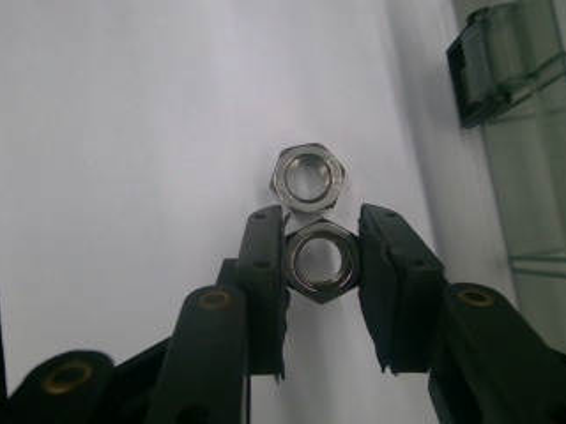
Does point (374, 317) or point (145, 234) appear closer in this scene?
point (374, 317)

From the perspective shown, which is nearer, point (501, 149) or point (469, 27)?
point (469, 27)

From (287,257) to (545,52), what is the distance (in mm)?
79

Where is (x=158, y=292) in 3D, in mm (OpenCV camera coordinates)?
(-41, 26, 126)

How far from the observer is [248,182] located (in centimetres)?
12.9

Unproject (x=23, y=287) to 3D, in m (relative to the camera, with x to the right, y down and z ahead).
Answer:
(-0.085, 0.025, 0.126)

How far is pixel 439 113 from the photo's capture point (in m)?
0.13

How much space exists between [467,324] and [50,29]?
0.506 feet

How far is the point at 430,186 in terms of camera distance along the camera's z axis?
129 mm

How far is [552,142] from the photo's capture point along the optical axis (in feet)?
0.30

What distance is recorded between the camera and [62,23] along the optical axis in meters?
0.13

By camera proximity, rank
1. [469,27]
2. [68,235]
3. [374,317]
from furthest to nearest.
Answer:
[68,235] > [469,27] > [374,317]

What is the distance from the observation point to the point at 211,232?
0.418ft

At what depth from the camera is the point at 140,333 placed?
0.12 meters

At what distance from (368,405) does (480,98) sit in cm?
10.0

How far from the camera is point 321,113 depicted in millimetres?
131

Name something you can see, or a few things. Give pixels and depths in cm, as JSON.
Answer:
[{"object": "steel hex nut", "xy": [321, 258], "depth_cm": 11.1}]

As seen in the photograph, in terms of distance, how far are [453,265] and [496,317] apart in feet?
0.23
